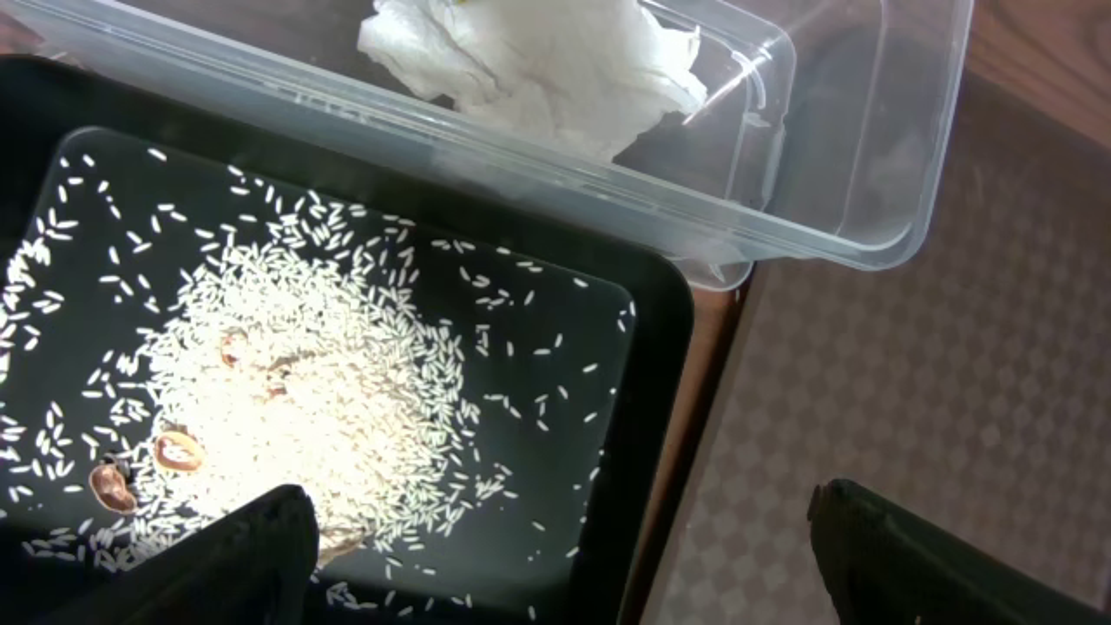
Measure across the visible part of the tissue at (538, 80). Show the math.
Real span ≈ 12.8 cm
Edge pixels: (401, 80), (698, 80)
Span in the image = 698 − 401 = 297 px
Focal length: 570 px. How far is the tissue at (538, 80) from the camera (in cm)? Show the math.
Distance from the camera = focal length × real span / span in the image = 570 × 12.8 / 297 = 24.6 cm
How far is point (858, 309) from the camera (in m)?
0.30
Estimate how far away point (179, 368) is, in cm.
22.6
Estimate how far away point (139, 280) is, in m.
0.22
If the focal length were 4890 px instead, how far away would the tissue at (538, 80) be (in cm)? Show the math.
Distance from the camera = focal length × real span / span in the image = 4890 × 12.8 / 297 = 210.7 cm
